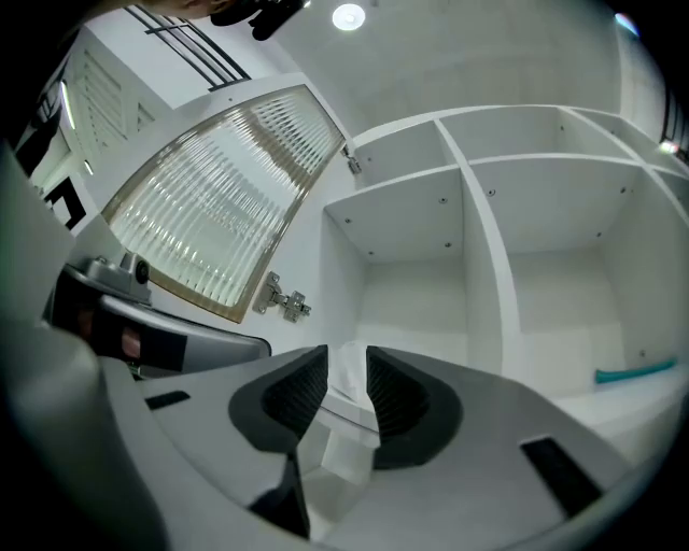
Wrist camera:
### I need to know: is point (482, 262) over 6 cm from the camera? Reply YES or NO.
YES.

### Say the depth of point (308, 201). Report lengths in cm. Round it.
31

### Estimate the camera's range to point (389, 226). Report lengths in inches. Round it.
14

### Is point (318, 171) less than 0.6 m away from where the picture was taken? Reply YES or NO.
YES.

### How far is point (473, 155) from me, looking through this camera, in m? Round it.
0.36

